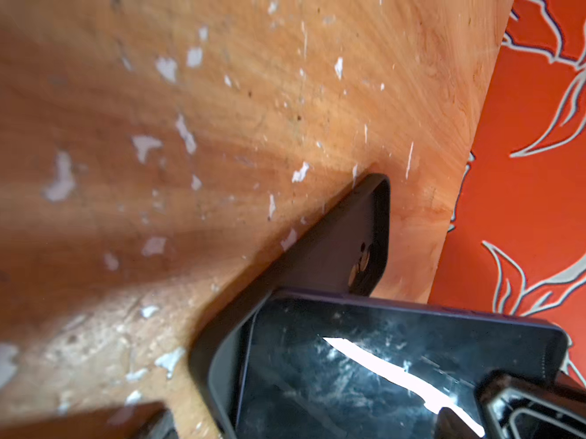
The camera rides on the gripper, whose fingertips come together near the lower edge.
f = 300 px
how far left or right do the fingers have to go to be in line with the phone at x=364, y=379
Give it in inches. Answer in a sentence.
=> With respect to the gripper tips, the lateral displacement of the phone at x=364, y=379 is 1.1 in right.
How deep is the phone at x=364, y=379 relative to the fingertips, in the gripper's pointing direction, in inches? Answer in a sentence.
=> Measured along the approach axis, the fingertips are short of the phone at x=364, y=379 by 1.1 in.
